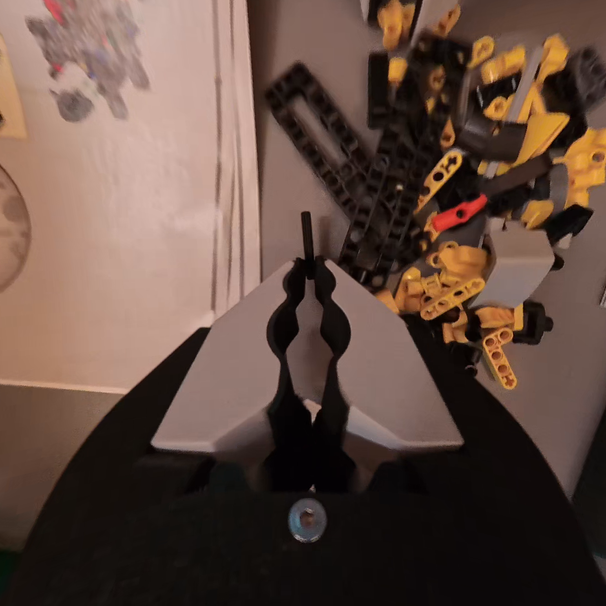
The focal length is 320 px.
The camera sees pixel [451, 131] at a depth of 14.1 cm.
Behind pixel [271, 438], at a greater camera distance, sits pixel [132, 373], by 10.7 cm.
The estimated depth of pixel [158, 271] from the camera is 16.6 cm.
The depth of pixel [171, 217] is 16.0 cm.
The distance between the lens and pixel [320, 253] is 16.2 cm.
Measured from the camera, pixel [117, 140] is 15.3 cm away.
The estimated distance from pixel [451, 131] to pixel [171, 217] is 13.9 cm.
